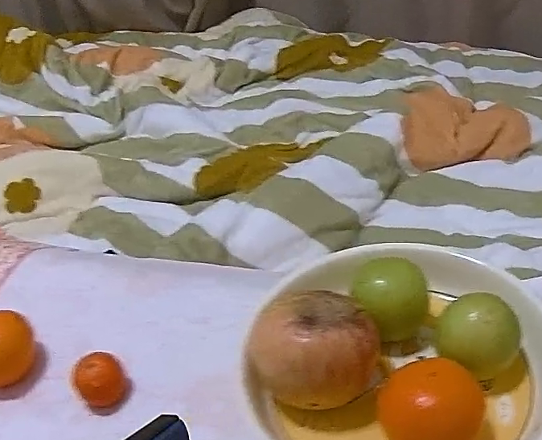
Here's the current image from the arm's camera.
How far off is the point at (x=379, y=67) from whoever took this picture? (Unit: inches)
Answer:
45.5 inches
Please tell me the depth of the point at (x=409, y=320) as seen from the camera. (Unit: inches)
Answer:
14.0 inches
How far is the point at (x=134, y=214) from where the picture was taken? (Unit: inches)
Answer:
34.1 inches
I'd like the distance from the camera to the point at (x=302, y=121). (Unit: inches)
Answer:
39.7 inches
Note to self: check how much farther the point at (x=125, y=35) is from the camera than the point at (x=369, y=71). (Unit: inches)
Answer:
14.0 inches
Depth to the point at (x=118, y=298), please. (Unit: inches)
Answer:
17.9 inches
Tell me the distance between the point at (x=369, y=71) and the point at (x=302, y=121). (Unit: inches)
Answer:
9.4 inches
